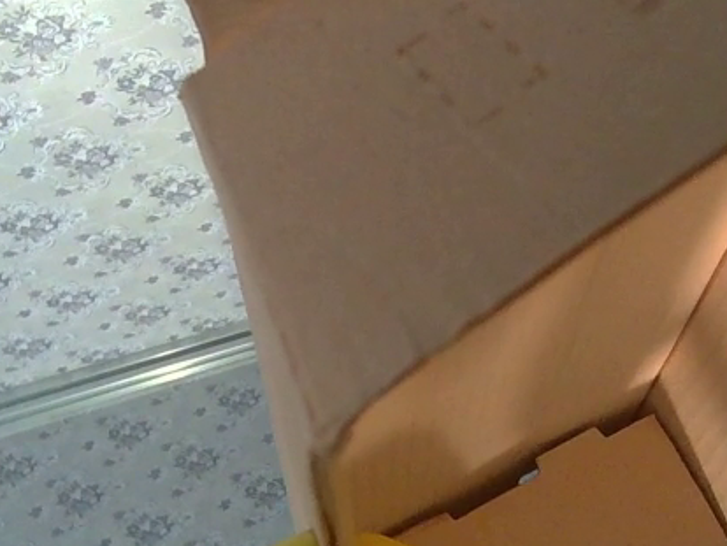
(1) depth from camera for the surface at (x=712, y=531)
Solution: about 16.8 cm
(2) From where this photo was taken, how far away is the surface at (x=689, y=339)?
Solution: about 16.1 cm
(3) How far does the camera sit from the surface at (x=308, y=415)?
Solution: about 5.9 cm
(4) What distance separates the surface at (x=69, y=467) from the camera?
Solution: about 73.6 cm
(5) Report the point-to-point distance between the surface at (x=308, y=415) and the surface at (x=255, y=172).
Solution: about 3.0 cm
(6) Please verify whether the lens is less than 150 cm from the surface at (x=183, y=352).
Solution: yes
(7) Is the surface at (x=425, y=72) less than 10 cm from the camera?
Solution: yes
(8) What is the distance between the camera and the surface at (x=255, y=172)?
Solution: about 7.6 cm
